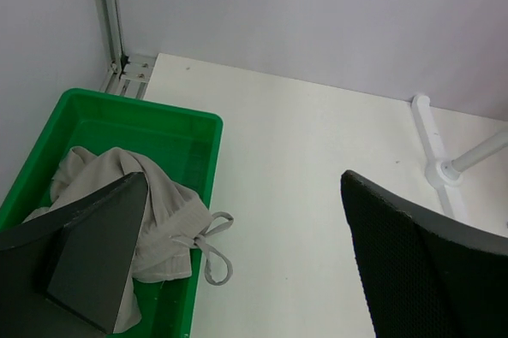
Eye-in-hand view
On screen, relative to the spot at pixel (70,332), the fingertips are higher.
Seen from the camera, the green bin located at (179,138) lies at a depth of 557 mm.
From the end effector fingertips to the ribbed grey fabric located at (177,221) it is 254 mm.
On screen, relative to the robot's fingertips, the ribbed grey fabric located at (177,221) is lower.
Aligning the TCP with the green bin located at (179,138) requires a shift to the left.
